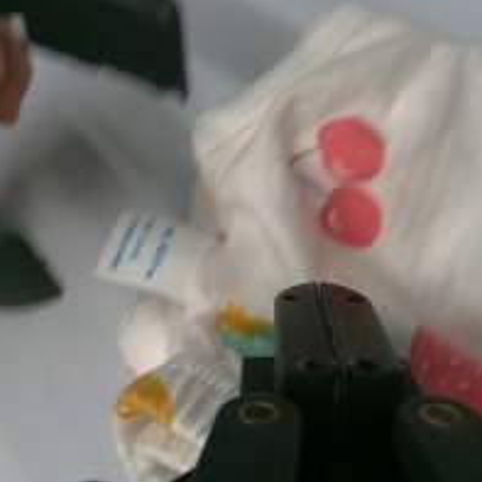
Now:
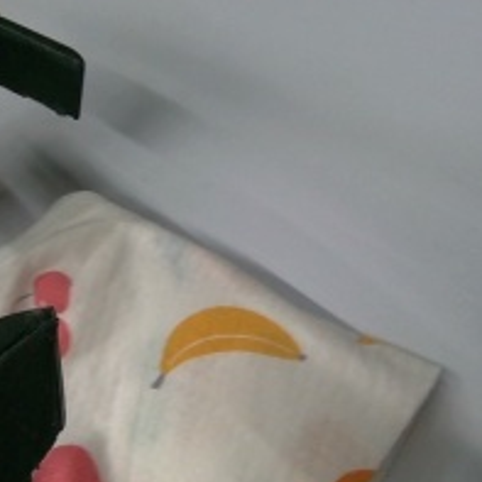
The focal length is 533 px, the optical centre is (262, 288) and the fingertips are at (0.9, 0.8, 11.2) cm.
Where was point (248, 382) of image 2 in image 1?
out of view
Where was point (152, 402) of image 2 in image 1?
out of view
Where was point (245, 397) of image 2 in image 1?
out of view
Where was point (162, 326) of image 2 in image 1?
out of view
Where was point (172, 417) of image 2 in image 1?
out of view
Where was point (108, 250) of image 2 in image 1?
[438, 86]
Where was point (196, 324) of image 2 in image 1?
out of view
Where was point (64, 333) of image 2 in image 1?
[372, 211]
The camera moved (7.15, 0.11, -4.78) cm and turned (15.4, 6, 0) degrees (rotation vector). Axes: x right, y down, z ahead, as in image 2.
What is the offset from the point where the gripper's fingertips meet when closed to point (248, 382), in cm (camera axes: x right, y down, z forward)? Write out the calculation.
In image 1: out of view, so can't triangulate
Depth by eye ≈ 14.1 cm
Right of the camera = (x - centre x) * depth / focal length = (248 - 262) * 14.1 / 533 = -0.4 cm
Down from the camera = (y - centre y) * depth / focal length = (382 - 288) * 14.1 / 533 = 2.5 cm
Offset = (right, down, depth) - fingertips = (-0.4, 2.5, 14.1) - (0.9, 0.8, 11.2) = (-1.3, 1.7, 2.9) cm
Would closing now pinch that exact spot? no
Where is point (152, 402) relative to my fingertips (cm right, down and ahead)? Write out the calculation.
In image 1: out of view, so can't triangulate
Depth by eye ≈ 15.3 cm
Right of the camera = (x - centre x) * depth / focal length = (152 - 262) * 15.3 / 533 = -3.2 cm
Down from the camera = (y - centre y) * depth / focal length = (402 - 288) * 15.3 / 533 = 3.3 cm
Offset = (right, down, depth) - fingertips = (-3.2, 3.3, 15.3) - (0.9, 0.8, 11.2) = (-4.1, 2.5, 4.1) cm
Would closing now pinch that exact spot? no
